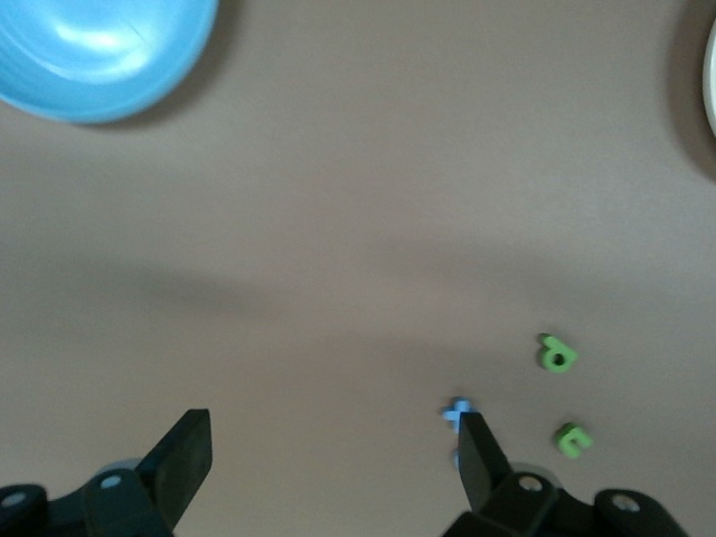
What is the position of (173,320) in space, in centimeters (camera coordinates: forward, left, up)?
(34.8, 15.1, -3.8)

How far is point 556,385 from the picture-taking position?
1.211 feet

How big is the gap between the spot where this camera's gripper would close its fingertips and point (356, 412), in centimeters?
21.3

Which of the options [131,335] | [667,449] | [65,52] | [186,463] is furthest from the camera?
[667,449]

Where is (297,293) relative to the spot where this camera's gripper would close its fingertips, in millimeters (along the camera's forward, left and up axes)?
(182, 41, 46)

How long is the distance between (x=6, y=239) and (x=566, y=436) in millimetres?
481

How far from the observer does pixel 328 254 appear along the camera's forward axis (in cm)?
34.1

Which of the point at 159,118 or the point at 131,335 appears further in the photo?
the point at 131,335

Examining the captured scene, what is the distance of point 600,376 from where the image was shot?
1.209 feet

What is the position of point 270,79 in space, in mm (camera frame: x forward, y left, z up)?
(313, 66, 140)

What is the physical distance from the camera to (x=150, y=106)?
314 millimetres

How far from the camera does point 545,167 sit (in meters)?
0.33

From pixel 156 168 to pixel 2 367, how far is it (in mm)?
211

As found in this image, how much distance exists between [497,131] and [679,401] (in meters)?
0.28

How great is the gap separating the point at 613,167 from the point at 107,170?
385 millimetres

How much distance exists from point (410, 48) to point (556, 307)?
0.23 metres

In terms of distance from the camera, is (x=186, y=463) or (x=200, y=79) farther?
(x=200, y=79)

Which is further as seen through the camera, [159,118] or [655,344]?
[655,344]

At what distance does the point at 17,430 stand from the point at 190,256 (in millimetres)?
216

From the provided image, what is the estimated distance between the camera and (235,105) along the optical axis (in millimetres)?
315

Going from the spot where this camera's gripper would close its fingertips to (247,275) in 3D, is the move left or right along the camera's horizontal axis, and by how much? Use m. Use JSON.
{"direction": "left", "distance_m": 0.079}

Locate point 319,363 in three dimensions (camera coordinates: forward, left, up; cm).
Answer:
(35.9, 3.5, -7.4)

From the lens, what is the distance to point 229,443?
1.221 ft

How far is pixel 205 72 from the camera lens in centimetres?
31.0

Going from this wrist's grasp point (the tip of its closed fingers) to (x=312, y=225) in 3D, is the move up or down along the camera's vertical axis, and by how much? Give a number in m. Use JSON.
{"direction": "up", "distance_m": 0.099}

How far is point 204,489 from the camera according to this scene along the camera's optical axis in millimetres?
380

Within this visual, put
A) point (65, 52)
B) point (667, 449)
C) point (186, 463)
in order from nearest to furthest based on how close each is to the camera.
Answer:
point (186, 463) < point (65, 52) < point (667, 449)
